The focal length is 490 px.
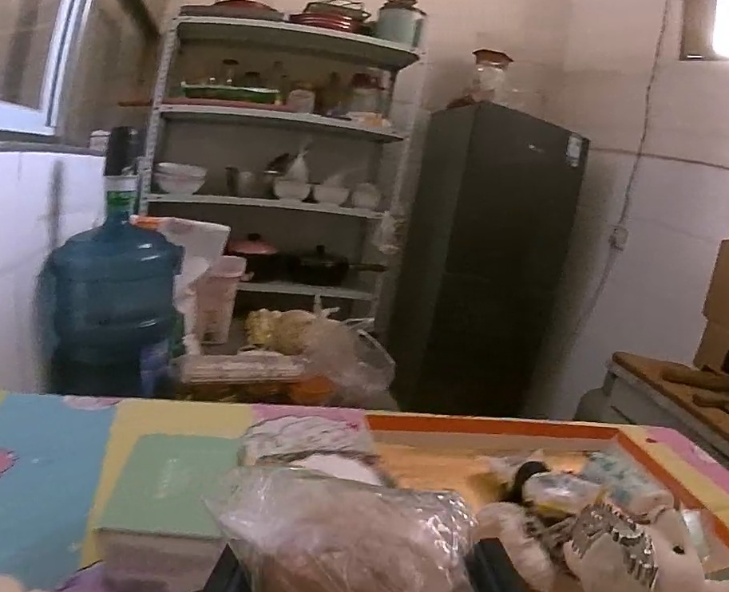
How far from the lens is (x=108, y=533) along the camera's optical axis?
0.588 feet

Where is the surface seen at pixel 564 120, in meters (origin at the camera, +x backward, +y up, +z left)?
(-2.331, 0.979, -1.021)

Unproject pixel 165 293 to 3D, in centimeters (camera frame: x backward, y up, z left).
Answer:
(-92.1, 2.0, 39.1)

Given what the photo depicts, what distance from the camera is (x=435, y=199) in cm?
207.4

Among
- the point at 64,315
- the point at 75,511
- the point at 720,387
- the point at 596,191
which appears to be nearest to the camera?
the point at 75,511

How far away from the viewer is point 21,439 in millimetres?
330

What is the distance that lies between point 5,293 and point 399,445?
2.117 ft

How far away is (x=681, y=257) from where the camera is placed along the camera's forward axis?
160.5 centimetres

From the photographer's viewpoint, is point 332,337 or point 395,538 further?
point 332,337

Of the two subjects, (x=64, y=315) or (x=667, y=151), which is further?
(x=667, y=151)

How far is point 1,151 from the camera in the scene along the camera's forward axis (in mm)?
552

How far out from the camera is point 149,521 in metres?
0.189

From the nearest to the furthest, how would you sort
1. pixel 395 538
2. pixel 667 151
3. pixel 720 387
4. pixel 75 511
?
pixel 395 538
pixel 75 511
pixel 720 387
pixel 667 151

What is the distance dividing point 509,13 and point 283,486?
280.6 centimetres

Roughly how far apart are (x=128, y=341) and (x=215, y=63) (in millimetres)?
1593

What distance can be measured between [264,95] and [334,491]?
1912 millimetres

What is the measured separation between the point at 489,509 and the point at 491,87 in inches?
84.56

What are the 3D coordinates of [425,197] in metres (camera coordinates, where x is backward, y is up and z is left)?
(-2.178, 0.452, -0.267)

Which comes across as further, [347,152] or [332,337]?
[347,152]

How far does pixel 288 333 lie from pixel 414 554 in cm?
117.8

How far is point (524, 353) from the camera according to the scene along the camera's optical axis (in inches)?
83.64

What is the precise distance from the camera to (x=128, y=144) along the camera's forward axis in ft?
2.727

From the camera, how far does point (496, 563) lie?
3.58 inches
